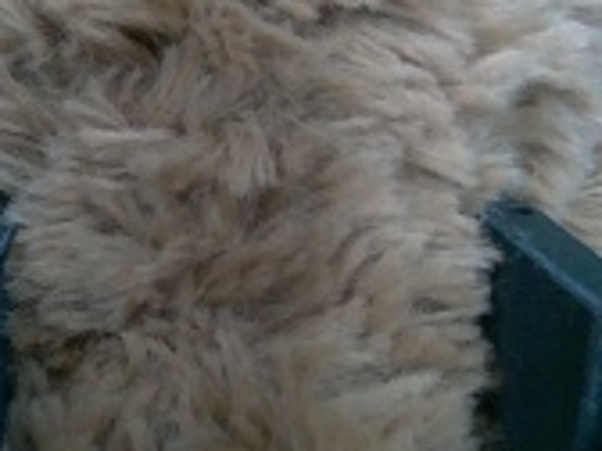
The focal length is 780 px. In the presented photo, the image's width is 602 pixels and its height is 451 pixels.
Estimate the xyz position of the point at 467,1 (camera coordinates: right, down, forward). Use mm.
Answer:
(18, -25, 91)

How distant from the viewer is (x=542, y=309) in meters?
0.09

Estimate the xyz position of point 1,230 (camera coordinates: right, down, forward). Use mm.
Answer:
(-34, 1, 86)

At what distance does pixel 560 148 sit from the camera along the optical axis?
0.323 feet

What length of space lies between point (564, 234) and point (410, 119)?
0.071 feet

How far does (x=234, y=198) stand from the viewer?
87mm

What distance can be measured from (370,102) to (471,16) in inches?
0.61

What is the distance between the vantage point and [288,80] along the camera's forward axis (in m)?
0.09

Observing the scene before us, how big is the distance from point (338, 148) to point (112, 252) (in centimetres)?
2.8

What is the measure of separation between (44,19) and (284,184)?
3.3cm

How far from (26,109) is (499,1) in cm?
5.6

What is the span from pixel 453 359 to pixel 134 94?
47mm

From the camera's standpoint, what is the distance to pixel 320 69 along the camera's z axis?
88 mm

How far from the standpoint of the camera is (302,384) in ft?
0.28

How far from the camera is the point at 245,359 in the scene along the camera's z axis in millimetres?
87

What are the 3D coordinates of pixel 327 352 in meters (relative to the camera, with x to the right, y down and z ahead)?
(0.003, 0.014, 0.088)

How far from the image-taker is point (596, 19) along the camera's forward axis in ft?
0.33

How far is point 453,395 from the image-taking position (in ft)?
0.30
